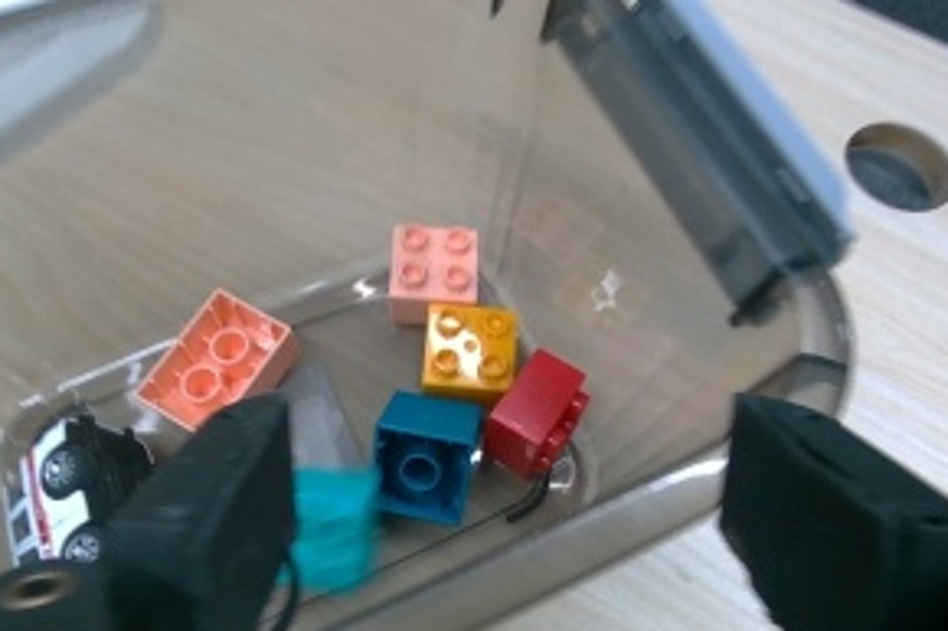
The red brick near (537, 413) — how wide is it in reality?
roughly 2.5 centimeters
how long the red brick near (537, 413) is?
Roughly 4.1 centimeters at its longest.
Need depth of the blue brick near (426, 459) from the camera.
23.6 centimeters, roughly.
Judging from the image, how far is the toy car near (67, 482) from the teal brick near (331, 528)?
That's roughly 7.8 centimeters.
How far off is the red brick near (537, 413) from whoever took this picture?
22.8 centimeters, roughly.
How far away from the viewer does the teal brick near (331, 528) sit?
It's roughly 22.1 centimeters from the lens.
